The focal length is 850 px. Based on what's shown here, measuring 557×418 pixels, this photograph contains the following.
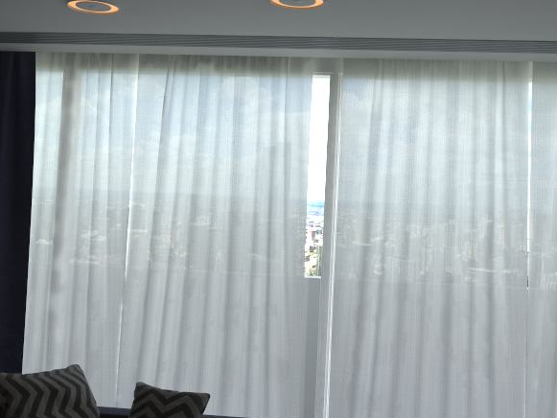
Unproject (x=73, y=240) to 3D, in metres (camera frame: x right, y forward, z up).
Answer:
(-1.28, 5.37, -0.19)

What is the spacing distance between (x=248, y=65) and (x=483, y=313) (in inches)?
80.5

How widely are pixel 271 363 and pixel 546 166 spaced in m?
1.98

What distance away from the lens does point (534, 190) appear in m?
4.85

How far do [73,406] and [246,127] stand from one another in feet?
6.23

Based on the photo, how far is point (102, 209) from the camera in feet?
17.4

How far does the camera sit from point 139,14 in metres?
4.25

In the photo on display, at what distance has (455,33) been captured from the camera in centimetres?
426

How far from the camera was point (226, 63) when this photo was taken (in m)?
5.24

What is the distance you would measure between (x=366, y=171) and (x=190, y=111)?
1.17m

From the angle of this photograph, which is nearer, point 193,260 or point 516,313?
point 516,313

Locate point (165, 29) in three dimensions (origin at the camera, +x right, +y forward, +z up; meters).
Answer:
(-0.61, 4.52, 0.97)

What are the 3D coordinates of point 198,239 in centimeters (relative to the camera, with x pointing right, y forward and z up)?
(-48, 520, -18)

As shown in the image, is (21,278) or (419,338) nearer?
(419,338)

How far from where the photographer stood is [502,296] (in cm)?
487

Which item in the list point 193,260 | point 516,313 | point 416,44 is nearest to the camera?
point 416,44

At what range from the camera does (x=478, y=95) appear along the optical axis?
492 cm

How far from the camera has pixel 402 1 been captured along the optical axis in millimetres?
3749

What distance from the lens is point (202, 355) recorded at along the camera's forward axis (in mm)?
5150

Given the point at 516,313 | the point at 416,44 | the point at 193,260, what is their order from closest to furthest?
the point at 416,44
the point at 516,313
the point at 193,260

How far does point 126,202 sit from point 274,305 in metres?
1.12

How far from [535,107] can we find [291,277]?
5.74 ft

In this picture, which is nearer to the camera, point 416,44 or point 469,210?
point 416,44
